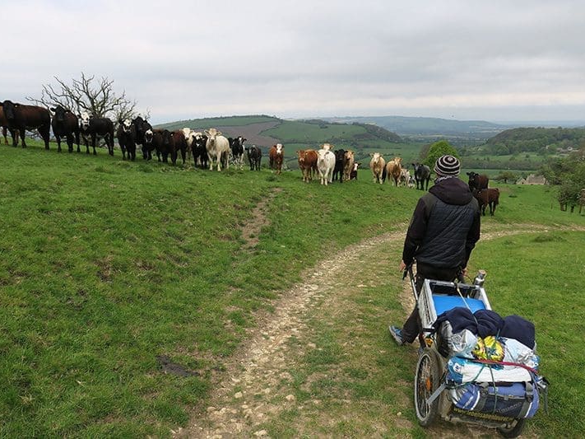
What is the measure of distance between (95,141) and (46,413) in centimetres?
2213

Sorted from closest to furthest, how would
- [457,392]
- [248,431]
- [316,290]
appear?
[457,392]
[248,431]
[316,290]

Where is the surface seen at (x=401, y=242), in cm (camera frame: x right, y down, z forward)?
(513, 108, 1693)

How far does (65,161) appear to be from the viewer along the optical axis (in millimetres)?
17286

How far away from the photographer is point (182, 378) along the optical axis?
5.79m

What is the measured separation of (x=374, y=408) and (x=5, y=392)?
4978mm

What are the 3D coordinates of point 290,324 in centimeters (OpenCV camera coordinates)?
(-6, 239, 818)

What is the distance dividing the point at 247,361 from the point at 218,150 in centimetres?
1793

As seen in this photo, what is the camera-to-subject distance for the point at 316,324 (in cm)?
814

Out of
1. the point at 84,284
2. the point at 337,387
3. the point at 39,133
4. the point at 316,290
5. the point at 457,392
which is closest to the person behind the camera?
the point at 457,392

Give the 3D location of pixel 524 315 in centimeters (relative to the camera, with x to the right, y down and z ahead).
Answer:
(550, 228, 862)

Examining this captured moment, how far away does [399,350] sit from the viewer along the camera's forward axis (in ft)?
22.7

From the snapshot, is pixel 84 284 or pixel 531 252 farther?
pixel 531 252

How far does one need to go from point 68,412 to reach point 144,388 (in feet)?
3.40

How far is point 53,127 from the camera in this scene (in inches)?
767

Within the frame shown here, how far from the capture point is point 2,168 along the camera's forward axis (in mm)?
13741

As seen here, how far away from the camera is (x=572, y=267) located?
40.2 feet

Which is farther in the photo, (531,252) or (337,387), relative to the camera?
(531,252)

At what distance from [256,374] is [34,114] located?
20.1m

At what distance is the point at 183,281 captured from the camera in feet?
29.9

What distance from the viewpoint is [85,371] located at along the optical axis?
5.30 m

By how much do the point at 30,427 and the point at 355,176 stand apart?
28357 mm

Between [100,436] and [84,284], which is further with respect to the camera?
[84,284]
